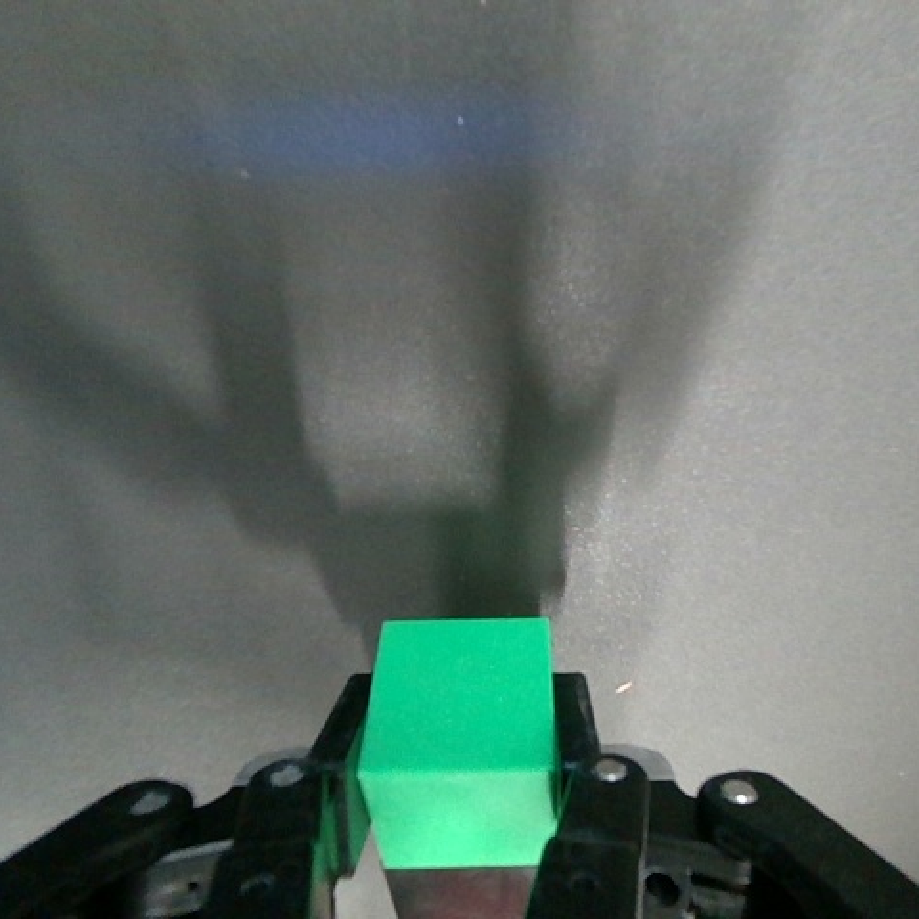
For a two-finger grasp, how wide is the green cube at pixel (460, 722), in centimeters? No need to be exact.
around 3 centimeters
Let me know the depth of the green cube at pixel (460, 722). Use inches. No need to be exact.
around 5 inches
